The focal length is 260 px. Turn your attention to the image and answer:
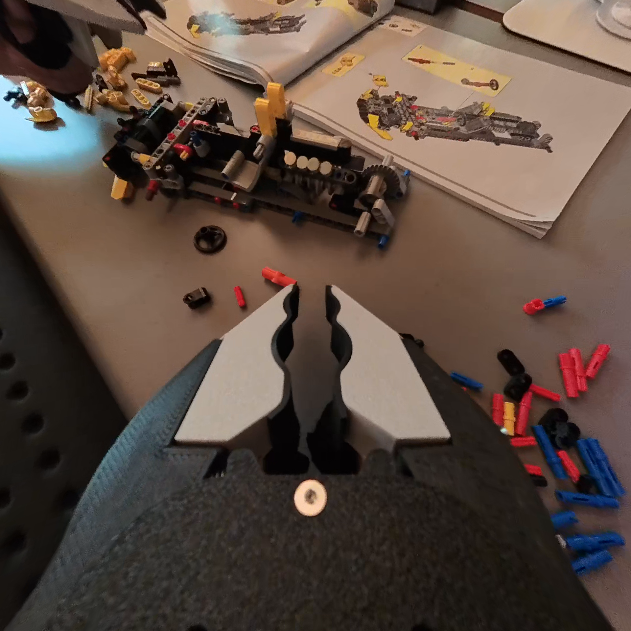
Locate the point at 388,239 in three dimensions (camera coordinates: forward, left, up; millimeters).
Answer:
(189, -52, 54)

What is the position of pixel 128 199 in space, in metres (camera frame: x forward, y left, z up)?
(0.218, 0.154, 0.096)

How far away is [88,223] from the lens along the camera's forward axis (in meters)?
0.210

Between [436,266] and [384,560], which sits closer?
[384,560]

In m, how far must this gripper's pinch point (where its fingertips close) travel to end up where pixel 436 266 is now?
0.088

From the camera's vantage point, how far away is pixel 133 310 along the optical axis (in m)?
0.178

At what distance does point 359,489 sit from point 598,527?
0.507ft

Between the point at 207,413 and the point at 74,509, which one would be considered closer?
the point at 207,413

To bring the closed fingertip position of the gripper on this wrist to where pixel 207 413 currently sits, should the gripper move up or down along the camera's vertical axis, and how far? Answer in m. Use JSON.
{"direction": "down", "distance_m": 0.041}

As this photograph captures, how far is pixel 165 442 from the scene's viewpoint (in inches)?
2.47

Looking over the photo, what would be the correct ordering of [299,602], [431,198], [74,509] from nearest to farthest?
[299,602] → [74,509] → [431,198]

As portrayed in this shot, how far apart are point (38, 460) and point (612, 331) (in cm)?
31.3

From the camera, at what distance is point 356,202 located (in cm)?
19.4

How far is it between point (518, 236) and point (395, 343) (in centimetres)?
15.9

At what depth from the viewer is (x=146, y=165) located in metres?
0.192

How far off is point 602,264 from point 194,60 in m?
0.423

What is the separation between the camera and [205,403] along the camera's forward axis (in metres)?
0.072

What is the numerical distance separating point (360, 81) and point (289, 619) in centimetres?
34.4

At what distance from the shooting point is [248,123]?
0.809 ft

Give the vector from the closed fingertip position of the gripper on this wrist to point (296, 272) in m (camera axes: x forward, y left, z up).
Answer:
(0.030, 0.012, 0.014)

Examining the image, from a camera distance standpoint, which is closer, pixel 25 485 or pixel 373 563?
pixel 373 563

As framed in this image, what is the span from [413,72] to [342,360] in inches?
12.01

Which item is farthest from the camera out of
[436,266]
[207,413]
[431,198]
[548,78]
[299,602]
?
[548,78]

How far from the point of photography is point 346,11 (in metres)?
0.266

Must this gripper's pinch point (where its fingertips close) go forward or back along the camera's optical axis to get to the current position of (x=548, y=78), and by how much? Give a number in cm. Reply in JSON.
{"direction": "forward", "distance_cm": 9.1}

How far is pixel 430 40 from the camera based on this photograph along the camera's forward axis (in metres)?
0.274

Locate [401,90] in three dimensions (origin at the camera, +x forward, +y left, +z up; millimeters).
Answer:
(247, -80, 210)
